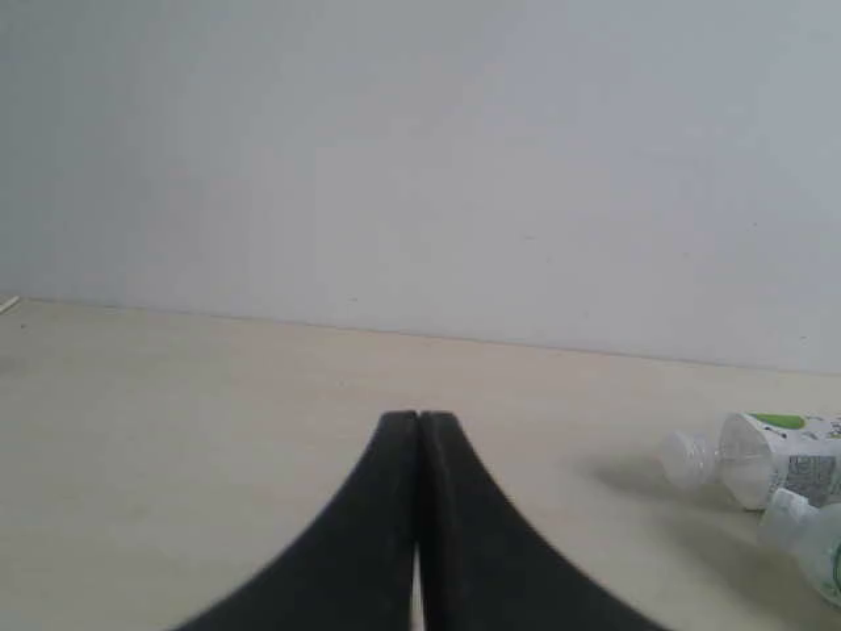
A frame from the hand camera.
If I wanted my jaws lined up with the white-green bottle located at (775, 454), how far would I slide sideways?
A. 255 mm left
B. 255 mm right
B. 255 mm right
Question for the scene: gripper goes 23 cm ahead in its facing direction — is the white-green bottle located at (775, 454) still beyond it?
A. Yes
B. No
A. Yes
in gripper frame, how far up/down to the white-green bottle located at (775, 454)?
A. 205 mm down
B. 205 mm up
A. 205 mm down
